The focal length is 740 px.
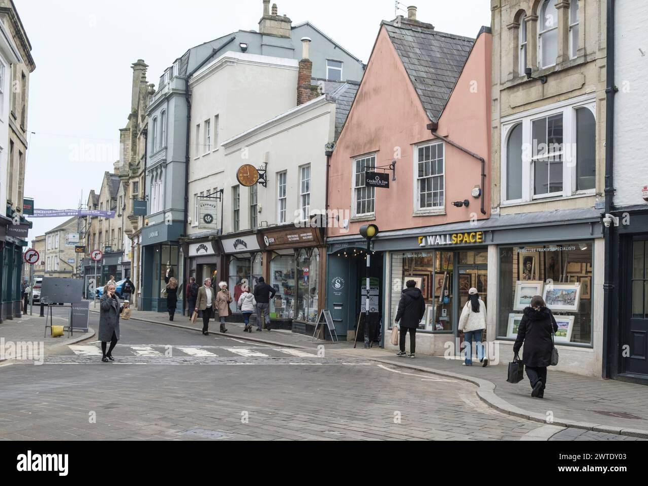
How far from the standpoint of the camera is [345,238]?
75.2ft

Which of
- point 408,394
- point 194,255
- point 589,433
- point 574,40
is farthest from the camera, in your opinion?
point 194,255

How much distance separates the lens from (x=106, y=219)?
66.8 m

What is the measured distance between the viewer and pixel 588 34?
49.0 ft

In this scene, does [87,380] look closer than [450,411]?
No

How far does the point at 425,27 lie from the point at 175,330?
44.5ft

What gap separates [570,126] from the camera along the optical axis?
50.1 feet

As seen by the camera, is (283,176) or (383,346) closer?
(383,346)

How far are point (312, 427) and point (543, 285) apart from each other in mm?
9000

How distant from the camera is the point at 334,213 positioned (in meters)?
23.7

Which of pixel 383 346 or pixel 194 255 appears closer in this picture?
pixel 383 346

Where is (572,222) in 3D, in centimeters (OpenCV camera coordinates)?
(495, -41, 1482)

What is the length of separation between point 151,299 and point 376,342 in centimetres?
2301

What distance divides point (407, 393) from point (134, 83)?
4455 centimetres

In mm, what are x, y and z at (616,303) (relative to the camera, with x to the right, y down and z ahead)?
(5537, 1139, 14041)

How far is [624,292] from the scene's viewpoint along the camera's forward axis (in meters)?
14.0

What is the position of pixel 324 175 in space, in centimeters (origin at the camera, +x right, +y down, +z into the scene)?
(2, -221, 2433)

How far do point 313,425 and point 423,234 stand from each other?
1132 cm

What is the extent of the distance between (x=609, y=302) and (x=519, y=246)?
9.31 feet

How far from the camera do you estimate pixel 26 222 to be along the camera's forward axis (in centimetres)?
3034

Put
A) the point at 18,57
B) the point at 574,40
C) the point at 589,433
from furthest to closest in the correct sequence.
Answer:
the point at 18,57, the point at 574,40, the point at 589,433

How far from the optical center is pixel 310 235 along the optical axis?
24.3m
